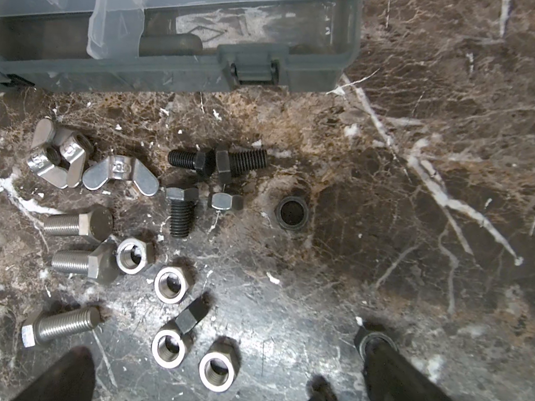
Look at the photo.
<question>The marble sits on which side of the fingers, left or right?</question>
<answer>right</answer>
<question>Side of the black nut at 195,311 with respect to the end effector: left or right?</question>
<answer>left</answer>
<question>The distance from the gripper fingertips to the black bolt at 183,198 is what in cm?</question>
<answer>11.1</answer>
<question>Report the distance the marble lies ahead of the fingertips along the gripper's heading. Give it in cm.</question>
<answer>10.3</answer>
<question>Tell me whether the jaws would still fall short of the black nut at 195,311 once pushed 10 cm along their axis.</question>
<answer>No.</answer>
<question>up or down, end-effector frame, gripper line to the marble, how far
Give it in cm. Use signs: + is up.</question>
<answer>+2.5</answer>
